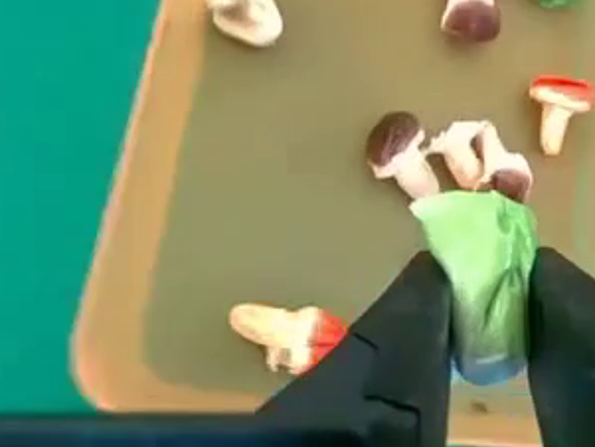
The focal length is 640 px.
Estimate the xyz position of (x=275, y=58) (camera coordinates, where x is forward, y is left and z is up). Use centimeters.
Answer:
(26.5, 0.8, 6.8)

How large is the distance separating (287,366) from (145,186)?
3.20 inches

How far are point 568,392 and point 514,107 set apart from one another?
0.216 m

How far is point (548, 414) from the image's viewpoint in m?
0.089

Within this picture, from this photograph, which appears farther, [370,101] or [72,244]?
[370,101]

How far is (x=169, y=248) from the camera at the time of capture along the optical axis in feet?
0.788

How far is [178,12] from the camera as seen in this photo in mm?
248

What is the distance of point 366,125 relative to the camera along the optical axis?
0.263 meters

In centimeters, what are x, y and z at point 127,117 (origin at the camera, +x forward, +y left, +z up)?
(25.2, 6.2, 4.0)

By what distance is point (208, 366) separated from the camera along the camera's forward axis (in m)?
0.231

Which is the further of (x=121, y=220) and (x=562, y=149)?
(x=562, y=149)

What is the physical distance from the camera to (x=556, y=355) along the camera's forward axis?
83mm

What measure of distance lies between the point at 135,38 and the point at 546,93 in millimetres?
169

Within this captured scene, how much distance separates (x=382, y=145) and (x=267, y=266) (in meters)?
0.063

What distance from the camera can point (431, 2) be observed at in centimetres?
28.2

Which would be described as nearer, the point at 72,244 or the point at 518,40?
the point at 72,244

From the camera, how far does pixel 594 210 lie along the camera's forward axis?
25.0 centimetres
